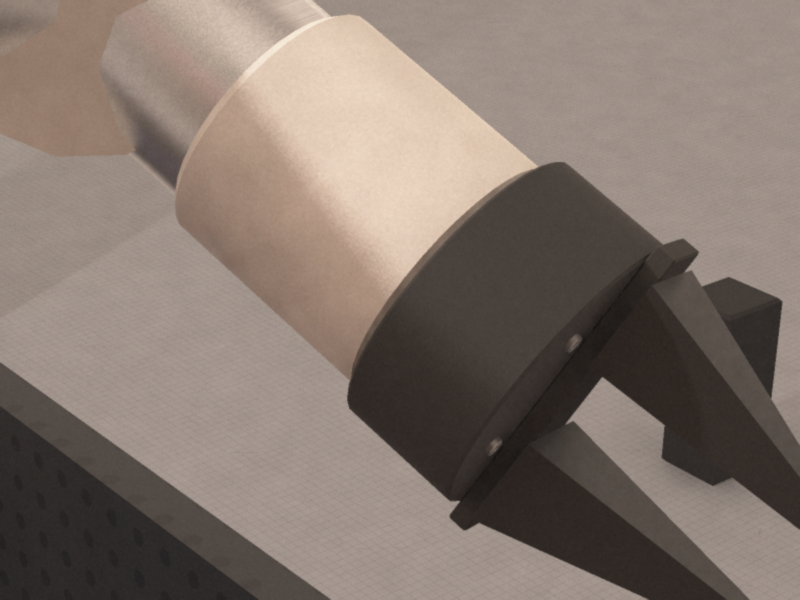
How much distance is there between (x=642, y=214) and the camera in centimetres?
303.5

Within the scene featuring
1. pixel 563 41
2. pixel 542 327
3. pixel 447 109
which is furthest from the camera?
pixel 563 41

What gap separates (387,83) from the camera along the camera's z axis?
48.7cm

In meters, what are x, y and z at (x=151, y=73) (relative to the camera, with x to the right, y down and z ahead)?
(-0.063, -0.058, 0.497)

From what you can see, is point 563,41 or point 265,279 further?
point 563,41

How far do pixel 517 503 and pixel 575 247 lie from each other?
6.9cm

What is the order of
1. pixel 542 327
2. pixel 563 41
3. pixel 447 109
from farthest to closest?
pixel 563 41, pixel 447 109, pixel 542 327

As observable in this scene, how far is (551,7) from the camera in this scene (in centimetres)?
409.7

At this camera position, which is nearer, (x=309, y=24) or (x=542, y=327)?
(x=542, y=327)

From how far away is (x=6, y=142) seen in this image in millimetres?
3265

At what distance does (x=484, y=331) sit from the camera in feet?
1.49

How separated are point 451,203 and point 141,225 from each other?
8.236 feet

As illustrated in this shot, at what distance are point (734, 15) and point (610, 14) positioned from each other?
0.26 meters

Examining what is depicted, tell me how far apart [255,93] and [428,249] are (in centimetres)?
6.0

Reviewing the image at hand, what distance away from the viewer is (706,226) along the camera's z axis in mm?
2996

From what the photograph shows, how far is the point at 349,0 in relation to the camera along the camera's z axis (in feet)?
13.48

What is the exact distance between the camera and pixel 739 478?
0.47 metres

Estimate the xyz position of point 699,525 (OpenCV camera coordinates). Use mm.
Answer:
(336, 253, 2181)

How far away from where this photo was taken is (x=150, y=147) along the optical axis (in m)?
0.51

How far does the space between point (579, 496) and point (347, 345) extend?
6.8 cm

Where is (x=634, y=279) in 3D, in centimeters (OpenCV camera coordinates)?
(5.7, -0.5, 47.0)

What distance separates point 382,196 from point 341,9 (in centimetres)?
362.3
